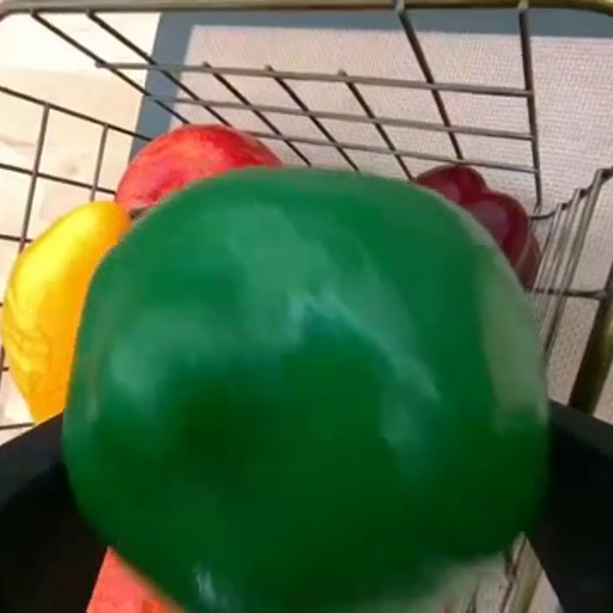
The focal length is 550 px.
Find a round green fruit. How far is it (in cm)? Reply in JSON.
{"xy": [303, 383], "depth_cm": 6.3}
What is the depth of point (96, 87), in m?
0.34
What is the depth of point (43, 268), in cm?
17.9
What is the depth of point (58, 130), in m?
0.36
